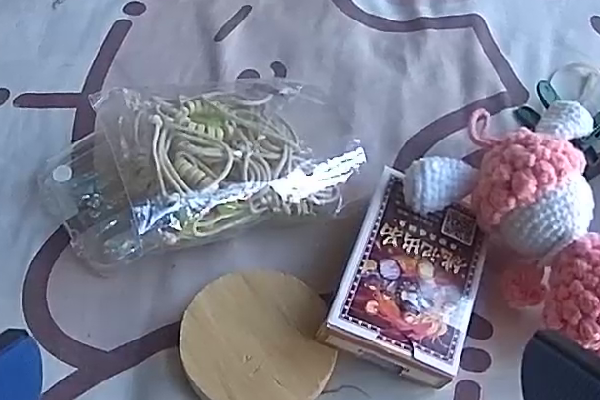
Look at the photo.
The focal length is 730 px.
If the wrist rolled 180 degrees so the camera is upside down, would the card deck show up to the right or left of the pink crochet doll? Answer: right
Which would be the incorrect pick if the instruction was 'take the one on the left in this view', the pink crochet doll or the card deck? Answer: the pink crochet doll
